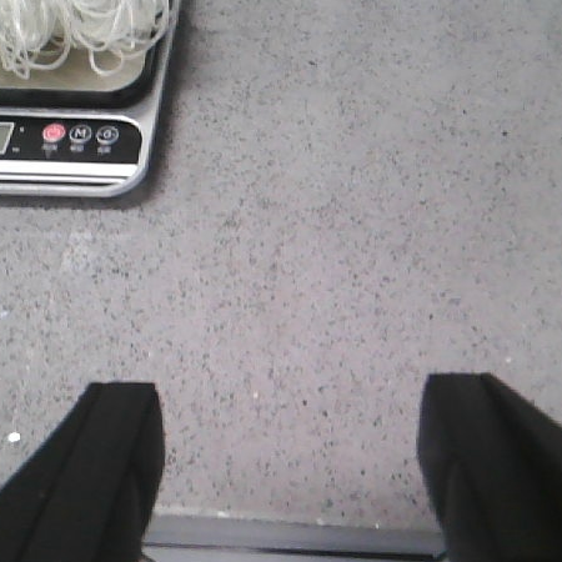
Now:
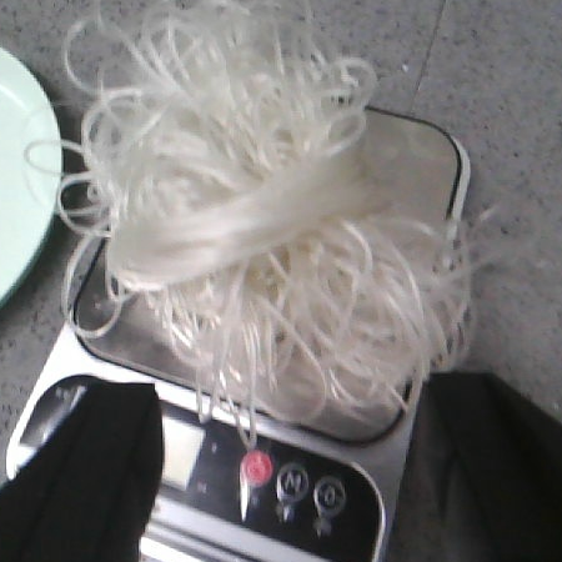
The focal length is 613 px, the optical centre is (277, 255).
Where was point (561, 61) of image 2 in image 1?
out of view
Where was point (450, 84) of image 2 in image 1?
out of view
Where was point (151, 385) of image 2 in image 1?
on the gripper
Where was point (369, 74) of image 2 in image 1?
out of view
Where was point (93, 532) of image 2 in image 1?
on the gripper
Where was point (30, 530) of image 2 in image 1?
on the gripper
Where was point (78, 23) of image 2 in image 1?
out of view
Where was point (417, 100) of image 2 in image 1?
out of view
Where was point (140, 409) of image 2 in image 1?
on the gripper
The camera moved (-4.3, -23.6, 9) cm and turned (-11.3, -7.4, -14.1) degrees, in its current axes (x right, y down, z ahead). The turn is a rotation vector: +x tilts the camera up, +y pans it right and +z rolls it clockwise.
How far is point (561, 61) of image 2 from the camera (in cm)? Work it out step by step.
In image 1: out of view, so can't triangulate
Depth by eye ≈ 33.3 cm
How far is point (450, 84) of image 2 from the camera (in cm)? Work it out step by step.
In image 1: out of view, so can't triangulate
Depth by eye ≈ 32.8 cm
